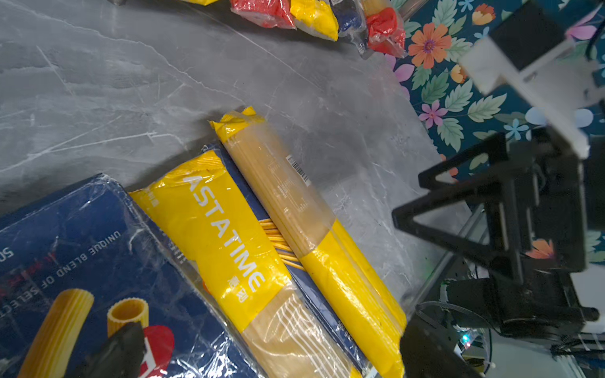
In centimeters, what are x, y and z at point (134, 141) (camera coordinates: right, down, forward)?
(-16.3, -4.3, 24.3)

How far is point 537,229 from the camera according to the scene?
0.176m

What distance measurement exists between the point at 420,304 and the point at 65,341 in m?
0.413

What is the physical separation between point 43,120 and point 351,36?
0.386 metres

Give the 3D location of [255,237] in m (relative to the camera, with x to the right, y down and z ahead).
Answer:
(-0.045, 0.043, 0.247)

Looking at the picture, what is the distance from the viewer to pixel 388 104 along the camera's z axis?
0.579 meters

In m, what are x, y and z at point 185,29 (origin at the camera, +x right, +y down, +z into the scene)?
(-0.149, -0.189, 0.320)

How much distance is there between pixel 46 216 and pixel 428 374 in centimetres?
19.2

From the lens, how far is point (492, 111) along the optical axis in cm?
61.8

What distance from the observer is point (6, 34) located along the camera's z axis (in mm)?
204

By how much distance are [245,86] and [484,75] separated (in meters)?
0.264

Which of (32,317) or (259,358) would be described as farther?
(259,358)

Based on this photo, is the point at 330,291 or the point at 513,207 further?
the point at 330,291

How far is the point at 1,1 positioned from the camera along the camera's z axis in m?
0.209

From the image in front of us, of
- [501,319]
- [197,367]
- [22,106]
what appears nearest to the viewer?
[197,367]

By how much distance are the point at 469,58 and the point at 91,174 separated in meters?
0.298

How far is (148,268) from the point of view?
0.521 feet

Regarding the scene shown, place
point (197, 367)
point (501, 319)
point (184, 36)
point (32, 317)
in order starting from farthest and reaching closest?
1. point (501, 319)
2. point (184, 36)
3. point (197, 367)
4. point (32, 317)

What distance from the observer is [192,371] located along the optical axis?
0.506 ft

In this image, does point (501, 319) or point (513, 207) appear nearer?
point (513, 207)

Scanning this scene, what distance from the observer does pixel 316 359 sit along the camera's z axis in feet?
0.806

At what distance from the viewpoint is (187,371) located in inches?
6.01
